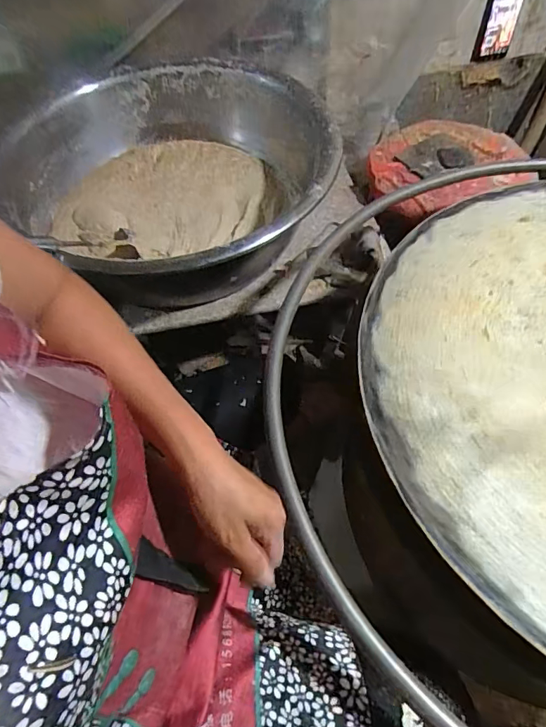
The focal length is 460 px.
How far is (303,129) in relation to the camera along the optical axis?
35.90 inches

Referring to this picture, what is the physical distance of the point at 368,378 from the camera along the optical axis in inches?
19.53

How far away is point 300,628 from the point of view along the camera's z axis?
463mm

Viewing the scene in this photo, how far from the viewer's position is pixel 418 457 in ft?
1.445

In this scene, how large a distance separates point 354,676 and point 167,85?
1.106 m

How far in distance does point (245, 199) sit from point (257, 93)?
215 millimetres

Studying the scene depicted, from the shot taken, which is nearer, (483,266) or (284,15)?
(483,266)

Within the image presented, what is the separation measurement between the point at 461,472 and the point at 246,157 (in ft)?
2.679

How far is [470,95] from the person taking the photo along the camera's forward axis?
45.20 inches

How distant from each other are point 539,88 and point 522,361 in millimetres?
1035

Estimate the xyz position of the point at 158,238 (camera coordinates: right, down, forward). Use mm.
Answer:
(-224, -245, 909)

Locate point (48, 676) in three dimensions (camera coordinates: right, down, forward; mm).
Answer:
(-103, 143, 210)

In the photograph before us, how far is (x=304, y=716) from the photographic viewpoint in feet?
1.301

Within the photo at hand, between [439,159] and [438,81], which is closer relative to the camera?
[439,159]

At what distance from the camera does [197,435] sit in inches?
15.28

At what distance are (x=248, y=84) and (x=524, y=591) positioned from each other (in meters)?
0.988

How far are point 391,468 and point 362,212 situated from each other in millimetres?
388

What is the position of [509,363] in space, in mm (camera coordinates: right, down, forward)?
(251, 0, 490)

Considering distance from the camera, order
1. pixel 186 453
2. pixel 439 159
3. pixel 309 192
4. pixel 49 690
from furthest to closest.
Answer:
pixel 439 159
pixel 309 192
pixel 186 453
pixel 49 690

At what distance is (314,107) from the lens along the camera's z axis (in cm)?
86.9

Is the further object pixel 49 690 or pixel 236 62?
pixel 236 62

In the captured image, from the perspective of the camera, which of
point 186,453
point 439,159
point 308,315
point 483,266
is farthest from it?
point 308,315

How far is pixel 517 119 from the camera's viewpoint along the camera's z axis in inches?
46.83
